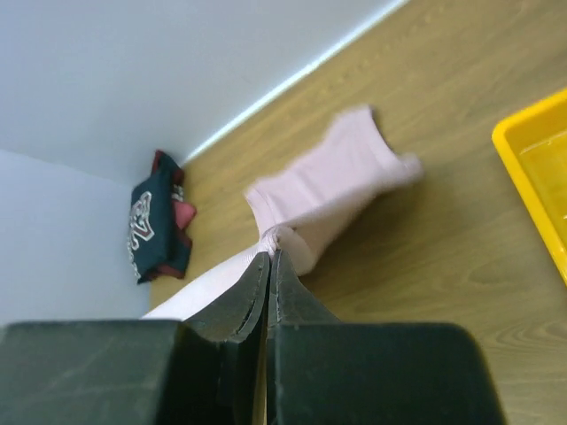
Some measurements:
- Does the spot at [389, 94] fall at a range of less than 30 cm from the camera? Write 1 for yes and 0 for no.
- 0
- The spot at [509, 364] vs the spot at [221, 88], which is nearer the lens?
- The spot at [509, 364]
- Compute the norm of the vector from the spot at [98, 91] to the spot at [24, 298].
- 46.1 cm
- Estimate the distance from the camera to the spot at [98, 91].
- 68.3 cm
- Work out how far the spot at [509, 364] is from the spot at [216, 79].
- 65.3 cm
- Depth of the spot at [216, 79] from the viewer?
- 69.1 cm
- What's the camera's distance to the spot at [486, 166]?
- 41.7 cm
